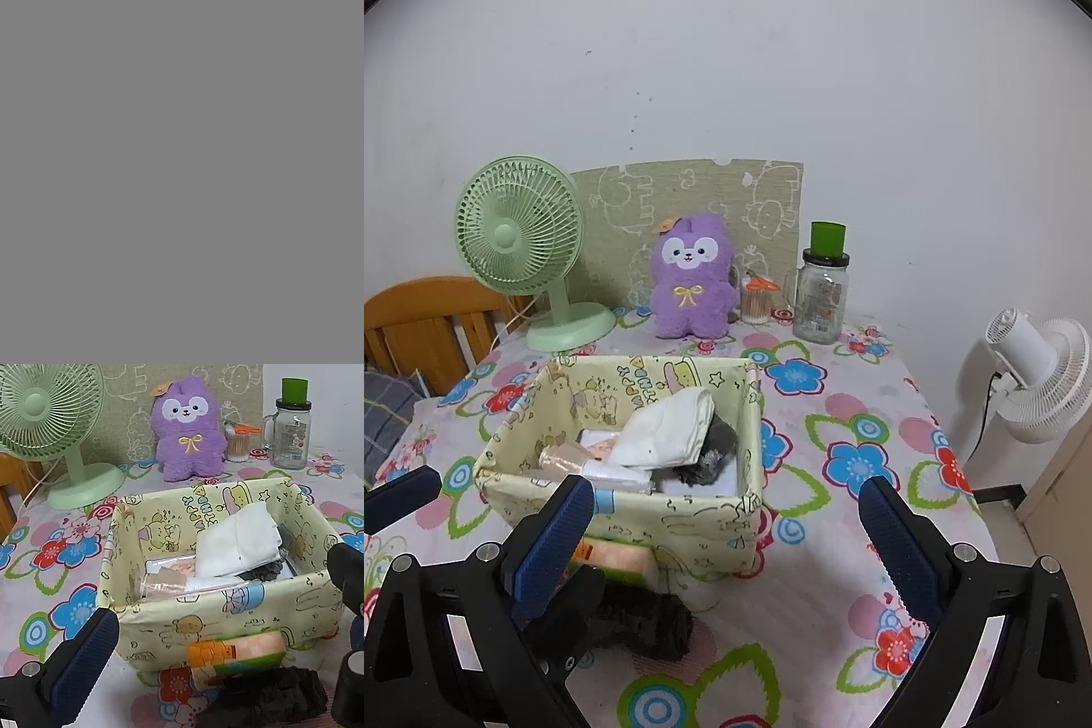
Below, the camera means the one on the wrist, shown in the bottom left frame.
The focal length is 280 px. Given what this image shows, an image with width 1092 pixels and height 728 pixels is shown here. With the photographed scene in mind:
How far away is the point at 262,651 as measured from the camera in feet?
0.614

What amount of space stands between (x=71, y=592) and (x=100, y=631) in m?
0.259

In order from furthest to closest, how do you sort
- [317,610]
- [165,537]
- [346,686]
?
[165,537] > [317,610] > [346,686]

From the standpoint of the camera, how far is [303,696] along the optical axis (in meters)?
0.176

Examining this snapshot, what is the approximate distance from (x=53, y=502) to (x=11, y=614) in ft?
0.890

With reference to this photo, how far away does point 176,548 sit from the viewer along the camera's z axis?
0.328 meters

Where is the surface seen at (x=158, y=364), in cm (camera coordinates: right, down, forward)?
(-6.8, -38.5, 50.9)

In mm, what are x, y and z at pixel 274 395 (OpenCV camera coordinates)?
(205, -354, 554)

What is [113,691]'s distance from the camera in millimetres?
227

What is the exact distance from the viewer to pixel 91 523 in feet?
1.491

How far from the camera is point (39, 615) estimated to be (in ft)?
1.009

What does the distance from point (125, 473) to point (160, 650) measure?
0.464 m

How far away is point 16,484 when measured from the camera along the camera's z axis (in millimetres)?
613

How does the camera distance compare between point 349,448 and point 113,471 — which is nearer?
point 113,471

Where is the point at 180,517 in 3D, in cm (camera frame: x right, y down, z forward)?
(-0.2, -3.1, 30.5)

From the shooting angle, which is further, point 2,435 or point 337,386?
point 337,386

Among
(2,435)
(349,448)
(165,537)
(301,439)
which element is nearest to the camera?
(165,537)

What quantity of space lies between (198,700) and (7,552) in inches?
15.74

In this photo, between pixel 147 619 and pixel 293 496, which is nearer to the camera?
pixel 147 619

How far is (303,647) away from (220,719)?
0.112 m

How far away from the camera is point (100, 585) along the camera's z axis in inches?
7.77

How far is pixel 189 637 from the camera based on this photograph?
0.651 ft

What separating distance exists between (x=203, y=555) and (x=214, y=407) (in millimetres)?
370
